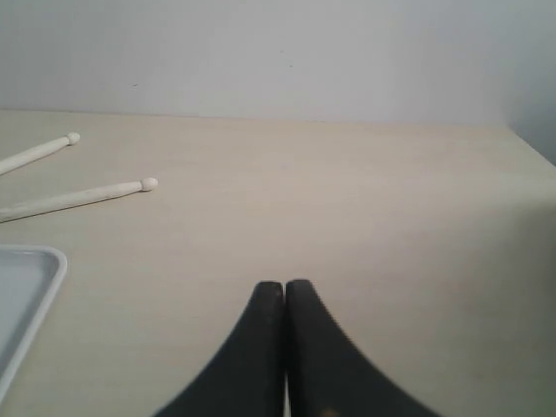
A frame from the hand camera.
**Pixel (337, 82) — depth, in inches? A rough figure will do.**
Roughly 26in from the viewpoint.

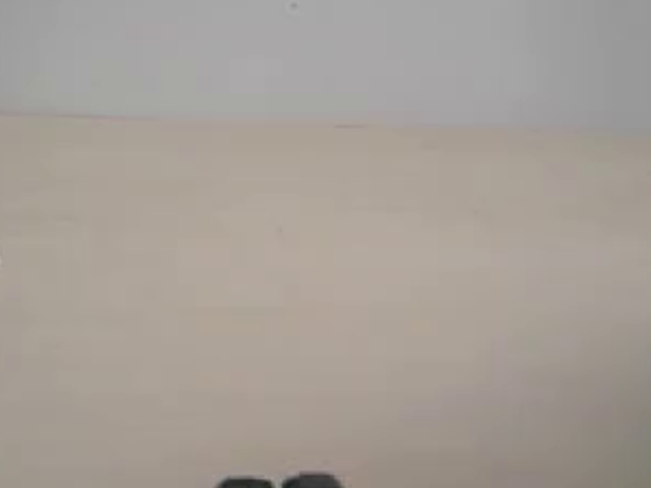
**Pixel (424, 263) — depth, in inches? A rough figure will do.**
Roughly 22in from the viewpoint.

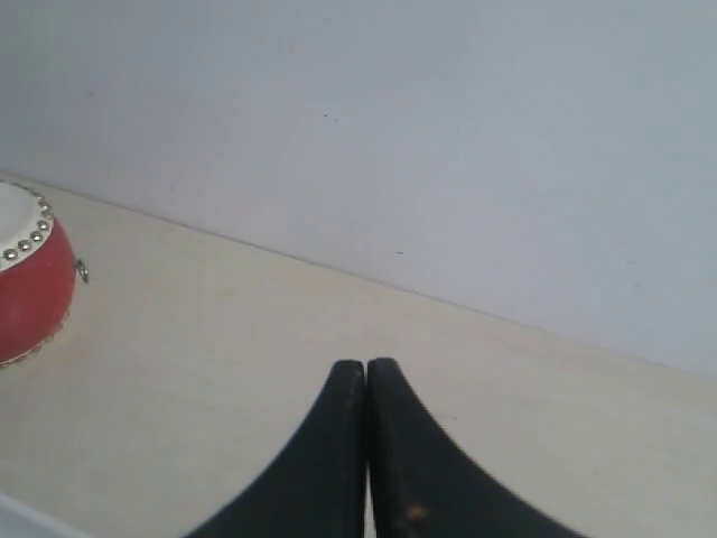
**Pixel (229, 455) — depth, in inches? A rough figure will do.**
Roughly 16in from the viewpoint.

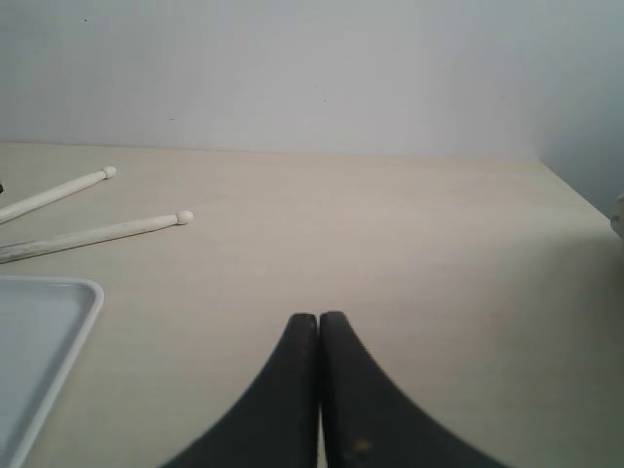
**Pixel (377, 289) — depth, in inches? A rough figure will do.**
Roughly 17in from the viewpoint.

